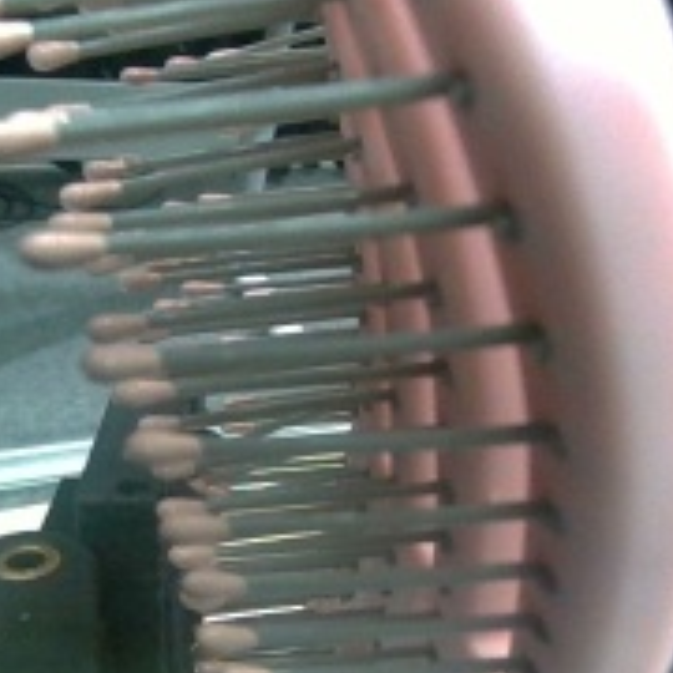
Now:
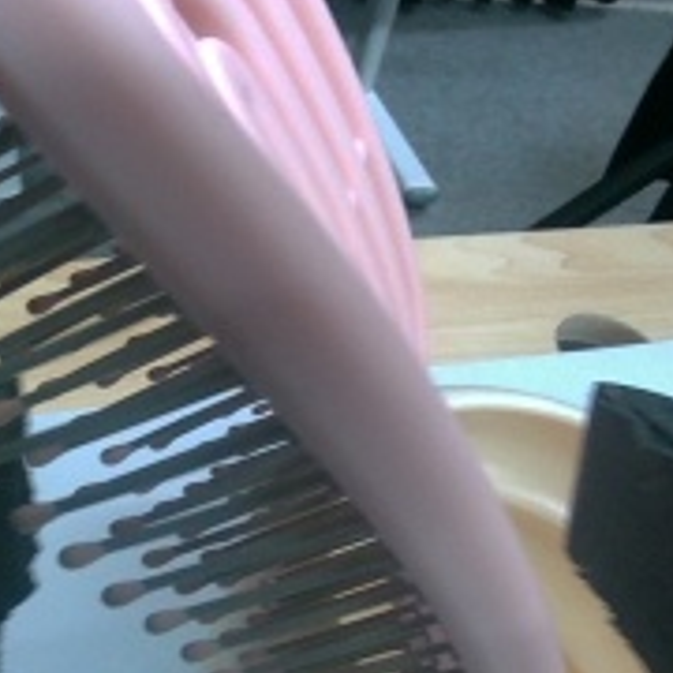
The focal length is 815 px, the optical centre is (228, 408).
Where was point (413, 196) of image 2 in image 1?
hidden
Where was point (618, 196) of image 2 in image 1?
hidden
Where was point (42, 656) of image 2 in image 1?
out of view
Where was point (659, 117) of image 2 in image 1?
hidden
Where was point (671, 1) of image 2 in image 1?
hidden
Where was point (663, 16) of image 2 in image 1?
hidden
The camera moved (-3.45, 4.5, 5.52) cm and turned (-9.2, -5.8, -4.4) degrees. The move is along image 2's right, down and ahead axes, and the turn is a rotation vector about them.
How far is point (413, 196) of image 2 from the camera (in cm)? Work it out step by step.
Same point in image 1: hidden, so can't triangulate
Estimated depth ≈ 149.0 cm
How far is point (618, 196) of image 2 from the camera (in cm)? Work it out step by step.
Same point in image 1: hidden, so can't triangulate
Estimated depth ≈ 132.2 cm
